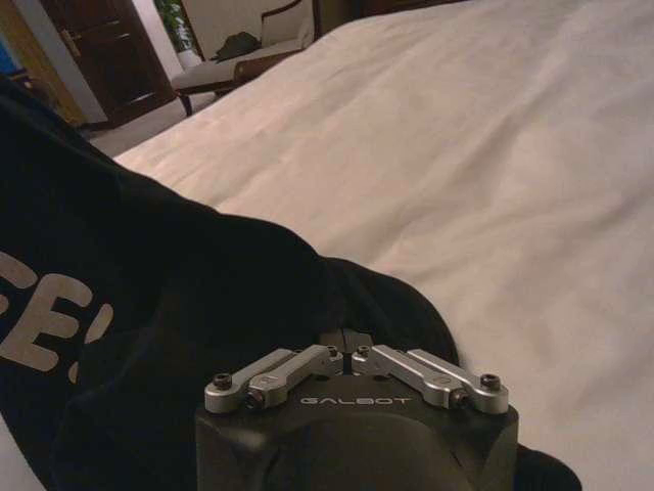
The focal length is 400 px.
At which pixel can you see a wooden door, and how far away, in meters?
[107,55], 4.056 meters

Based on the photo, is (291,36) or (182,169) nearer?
(182,169)

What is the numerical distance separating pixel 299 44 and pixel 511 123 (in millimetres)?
2763

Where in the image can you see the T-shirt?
(153, 338)

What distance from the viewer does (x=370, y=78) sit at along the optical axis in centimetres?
73.9

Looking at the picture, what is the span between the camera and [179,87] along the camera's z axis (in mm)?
3500

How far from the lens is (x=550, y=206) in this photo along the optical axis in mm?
300

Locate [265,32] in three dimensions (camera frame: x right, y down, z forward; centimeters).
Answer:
(-49.9, -188.2, 345.8)

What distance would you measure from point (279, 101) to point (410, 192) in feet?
1.578

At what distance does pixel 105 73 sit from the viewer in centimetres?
407.2

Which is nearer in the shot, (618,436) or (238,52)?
(618,436)

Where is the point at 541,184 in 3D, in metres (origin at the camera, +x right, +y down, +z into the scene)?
(0.177, -0.052, 0.322)

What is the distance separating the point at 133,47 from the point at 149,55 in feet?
0.595

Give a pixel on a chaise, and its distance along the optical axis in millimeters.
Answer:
[213, 75], 3285 millimeters

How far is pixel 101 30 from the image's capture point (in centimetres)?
396.8

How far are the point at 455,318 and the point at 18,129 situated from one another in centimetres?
29.8

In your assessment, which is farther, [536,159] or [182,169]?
[182,169]

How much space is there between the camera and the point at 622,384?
0.625 ft

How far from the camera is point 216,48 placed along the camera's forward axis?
152.84 inches

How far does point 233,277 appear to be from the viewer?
25.3cm
